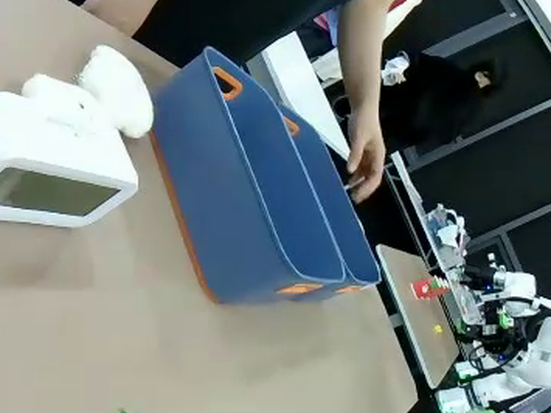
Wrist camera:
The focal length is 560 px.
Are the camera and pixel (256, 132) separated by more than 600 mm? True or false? true
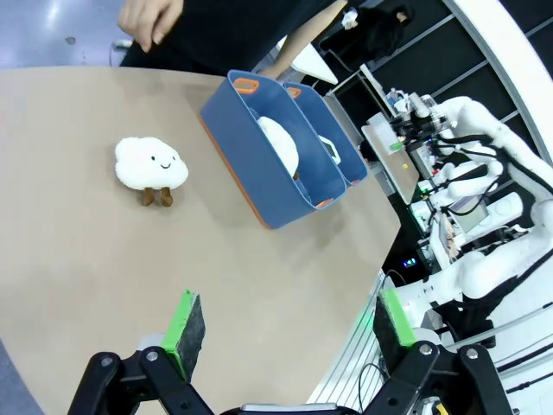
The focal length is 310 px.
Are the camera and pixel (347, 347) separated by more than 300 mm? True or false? true
